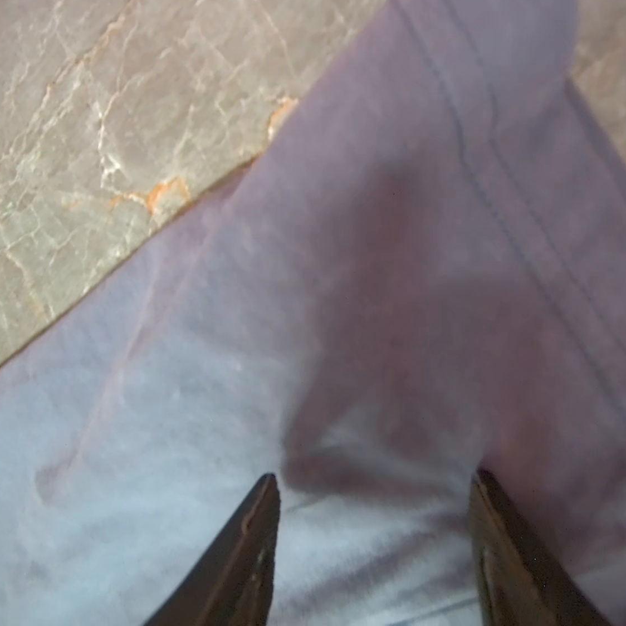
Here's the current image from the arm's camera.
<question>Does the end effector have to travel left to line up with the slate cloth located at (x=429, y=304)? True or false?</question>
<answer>False</answer>
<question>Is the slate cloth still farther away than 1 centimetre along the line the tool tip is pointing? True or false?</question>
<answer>True</answer>
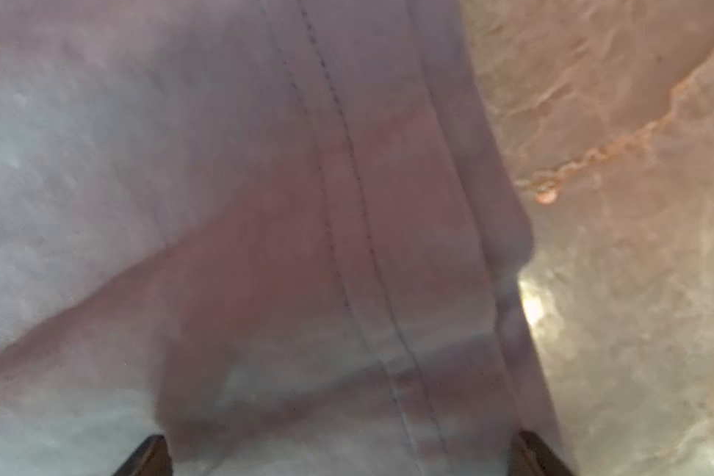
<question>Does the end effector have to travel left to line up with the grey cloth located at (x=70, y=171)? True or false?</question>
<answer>True</answer>
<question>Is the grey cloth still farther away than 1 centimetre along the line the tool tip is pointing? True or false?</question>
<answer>True</answer>
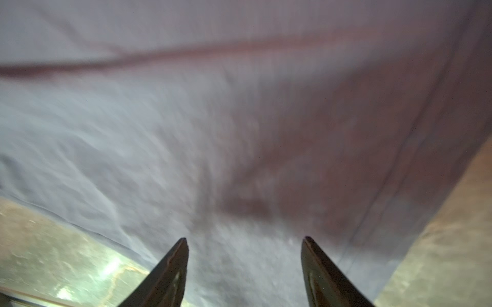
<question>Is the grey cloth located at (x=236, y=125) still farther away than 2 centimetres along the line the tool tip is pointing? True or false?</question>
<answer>True</answer>
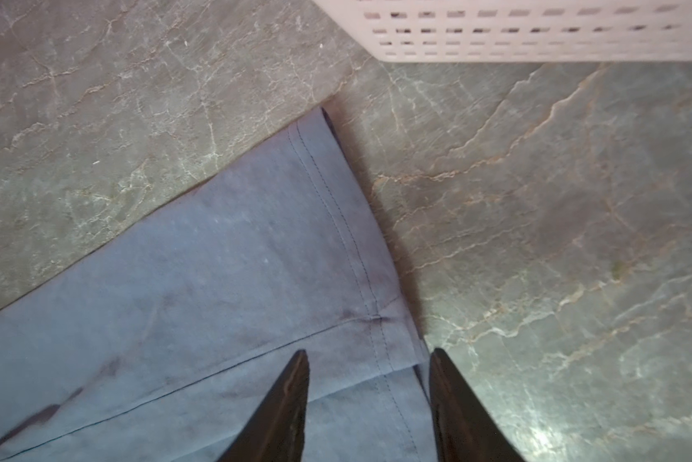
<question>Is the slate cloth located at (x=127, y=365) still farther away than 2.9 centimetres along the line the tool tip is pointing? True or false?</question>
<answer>True</answer>
